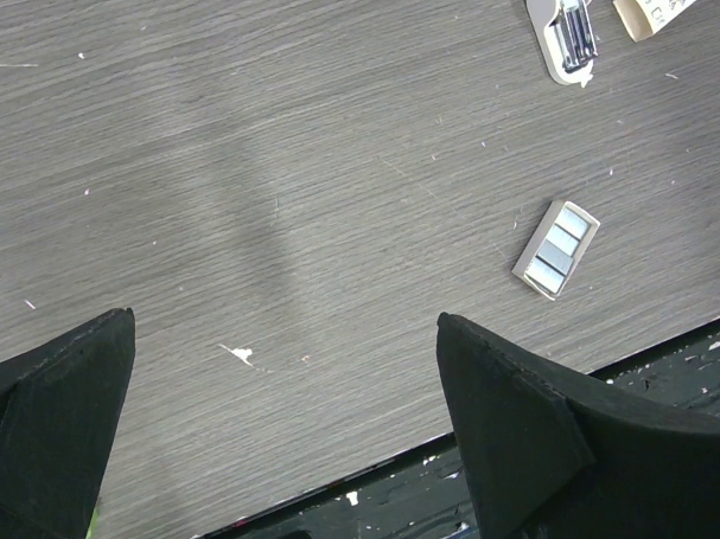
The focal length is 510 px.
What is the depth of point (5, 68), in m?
0.267
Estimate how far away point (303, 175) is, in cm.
30.1
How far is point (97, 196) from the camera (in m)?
0.282
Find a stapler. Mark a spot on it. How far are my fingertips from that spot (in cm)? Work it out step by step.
Where the fingertips would meet: at (284, 319), depth ≈ 14.9 cm
Stapler: at (560, 20), depth ≈ 30.4 cm
Forward = object depth − fingertip depth = 30.4 − 14.9 = 15.5 cm
Right of the fingertips ≈ 16.3 cm
Down from the fingertips ≈ -16.0 cm
Distance = √(forward² + right² + down²) = √(15.5² + 16.3² + (-16.0)²) = 27.6 cm
